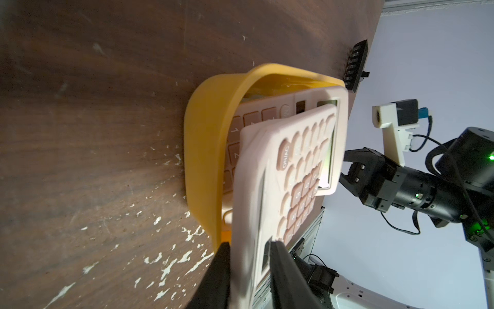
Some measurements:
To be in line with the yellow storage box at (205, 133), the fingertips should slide 3 centimeters to the left.
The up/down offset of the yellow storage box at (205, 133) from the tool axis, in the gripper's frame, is 5 centimeters up.
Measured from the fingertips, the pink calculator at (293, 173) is 5 centimeters away.
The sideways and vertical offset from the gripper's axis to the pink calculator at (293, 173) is 3 centimeters to the right and 3 centimeters up.
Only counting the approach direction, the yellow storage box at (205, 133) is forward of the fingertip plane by 4 centimeters.
